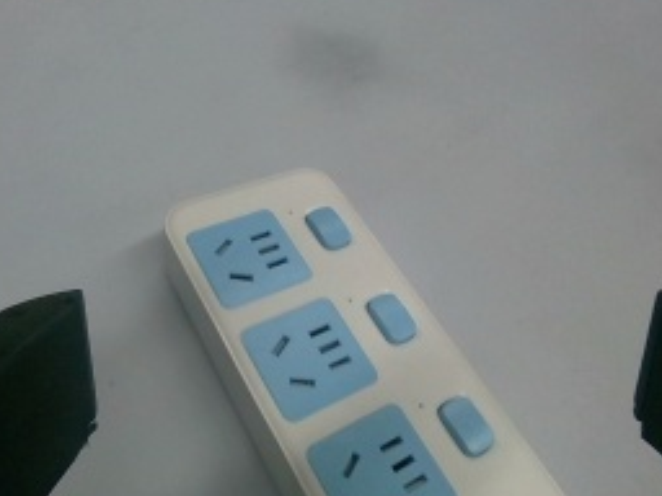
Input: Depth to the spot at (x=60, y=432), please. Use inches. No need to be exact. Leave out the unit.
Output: 3
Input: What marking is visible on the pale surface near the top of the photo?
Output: A dark, blurry smudge
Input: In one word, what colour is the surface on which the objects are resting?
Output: Grey
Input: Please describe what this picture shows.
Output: A white power strip with light blue sockets and switches lies on a plain grey surface, with dark gripper fingers visible at the left and right edges.
